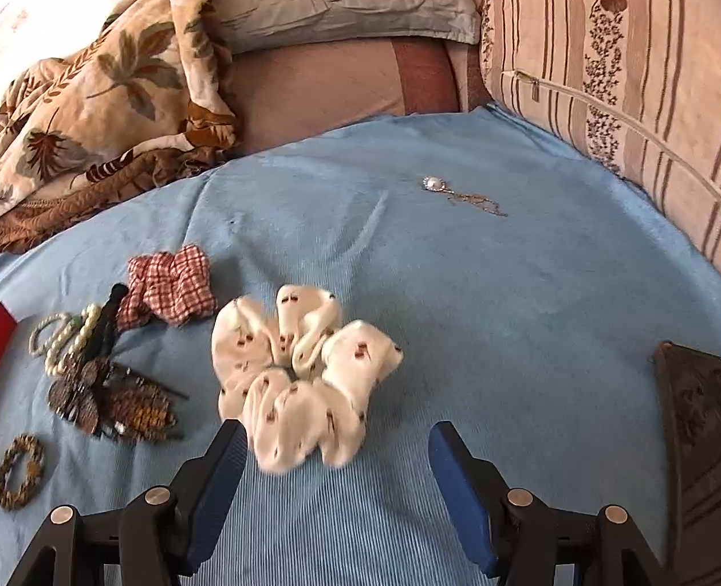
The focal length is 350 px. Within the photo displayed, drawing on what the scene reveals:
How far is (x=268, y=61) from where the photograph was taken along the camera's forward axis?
0.415m

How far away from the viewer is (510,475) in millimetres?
126

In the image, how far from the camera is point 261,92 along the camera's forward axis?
0.437 meters

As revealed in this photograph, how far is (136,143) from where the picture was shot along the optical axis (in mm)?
405

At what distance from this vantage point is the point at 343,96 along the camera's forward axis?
466mm

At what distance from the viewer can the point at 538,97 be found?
0.353 meters

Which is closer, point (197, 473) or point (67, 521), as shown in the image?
point (67, 521)

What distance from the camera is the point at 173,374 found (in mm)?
191

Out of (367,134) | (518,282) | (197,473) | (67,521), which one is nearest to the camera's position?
(67,521)

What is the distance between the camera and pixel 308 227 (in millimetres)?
281

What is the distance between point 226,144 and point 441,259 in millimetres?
374

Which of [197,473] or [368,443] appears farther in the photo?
[368,443]

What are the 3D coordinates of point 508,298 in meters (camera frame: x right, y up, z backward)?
(0.090, -0.002, -0.201)

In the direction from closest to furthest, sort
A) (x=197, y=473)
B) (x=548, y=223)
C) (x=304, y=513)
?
(x=197, y=473) → (x=304, y=513) → (x=548, y=223)

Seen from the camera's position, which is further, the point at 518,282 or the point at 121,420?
the point at 518,282

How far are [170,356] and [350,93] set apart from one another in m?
0.444

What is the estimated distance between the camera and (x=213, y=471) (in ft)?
0.245

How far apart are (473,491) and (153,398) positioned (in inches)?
6.37

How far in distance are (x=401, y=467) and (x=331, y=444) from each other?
0.115 ft

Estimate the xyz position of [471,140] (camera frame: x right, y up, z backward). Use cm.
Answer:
(13.9, 19.3, -39.5)

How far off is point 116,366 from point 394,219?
221 millimetres

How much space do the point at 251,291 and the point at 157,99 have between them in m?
0.375

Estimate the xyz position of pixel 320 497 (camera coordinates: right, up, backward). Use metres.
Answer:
(-0.016, -0.085, -0.129)
